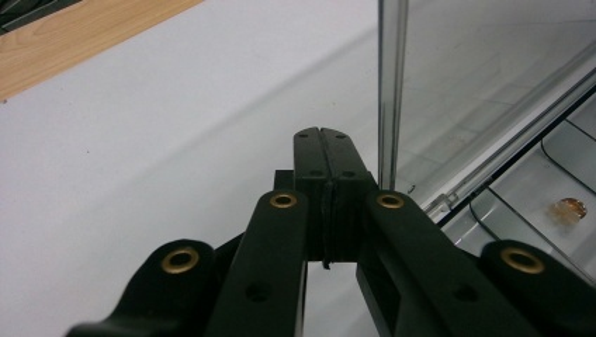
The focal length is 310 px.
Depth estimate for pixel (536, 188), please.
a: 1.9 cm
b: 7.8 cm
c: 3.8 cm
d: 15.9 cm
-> d
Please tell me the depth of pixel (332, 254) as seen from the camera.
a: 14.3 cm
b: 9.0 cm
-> b
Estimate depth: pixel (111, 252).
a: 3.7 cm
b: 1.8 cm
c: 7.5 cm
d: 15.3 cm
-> d
